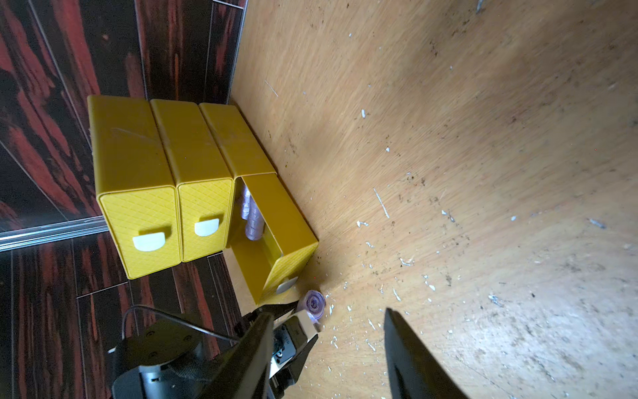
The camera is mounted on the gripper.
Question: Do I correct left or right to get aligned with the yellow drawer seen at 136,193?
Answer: Left.

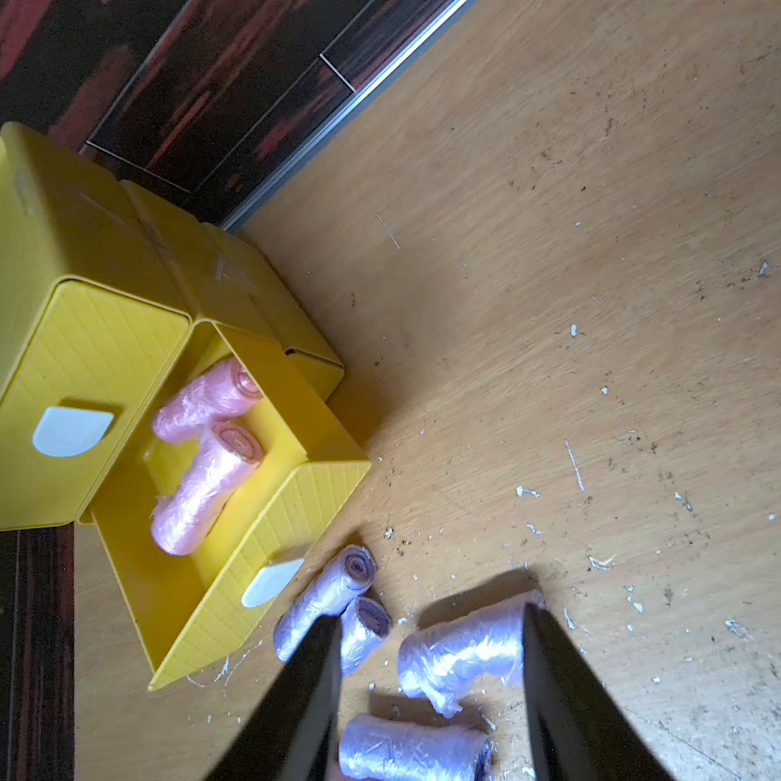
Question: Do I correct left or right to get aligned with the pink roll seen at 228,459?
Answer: Left.

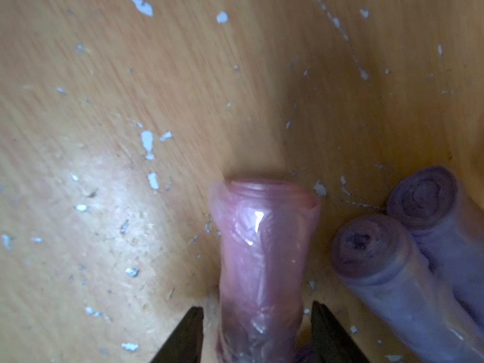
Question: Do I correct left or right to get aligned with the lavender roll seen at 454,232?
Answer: Right.

